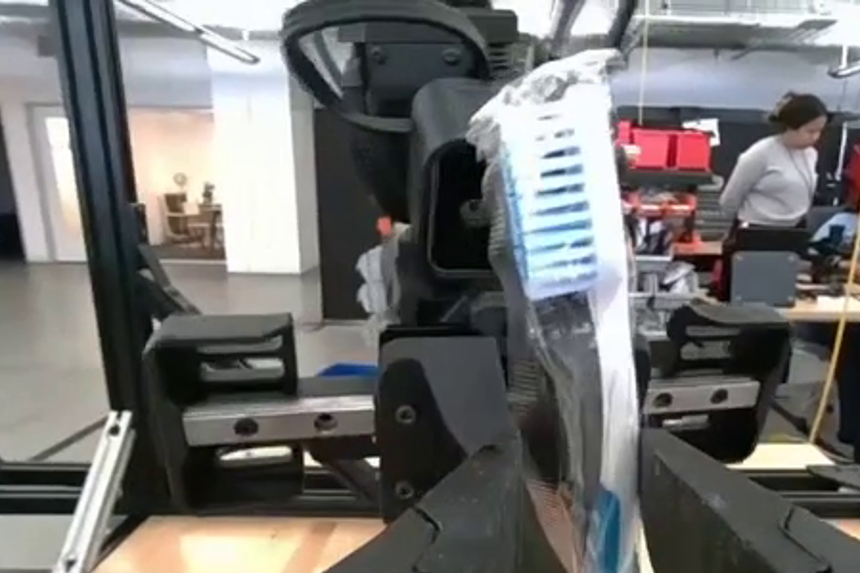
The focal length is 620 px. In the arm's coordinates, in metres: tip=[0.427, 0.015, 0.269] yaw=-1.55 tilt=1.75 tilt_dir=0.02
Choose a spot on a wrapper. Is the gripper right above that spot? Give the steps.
Wrapper: at (575, 345)
Where the gripper would land: (575, 452)
Offset right in the picture ≈ 0.000 m
Offset up in the picture ≈ -0.003 m
Picture right, in the arm's axes = (cos(yaw), sin(yaw)) = (cos(-1.55), sin(-1.55)) = (0.021, -1.000)
Picture up, in the arm's axes = (-sin(yaw), cos(yaw)) = (1.000, 0.021)
Move = offset right * picture right + offset up * picture up = 0.000 * (0.021, -1.000) + (-0.003) * (1.000, 0.021) = (-0.003, 0.000) m
Goal = tip + move = (0.427, 0.015) + (-0.003, 0.000) = (0.424, 0.015) m
Length of the move = sqrt((-0.003)^2 + 0.000^2) = 0.003 m
Lined up (within 0.02 m)? 0.003 < 0.02, so yes
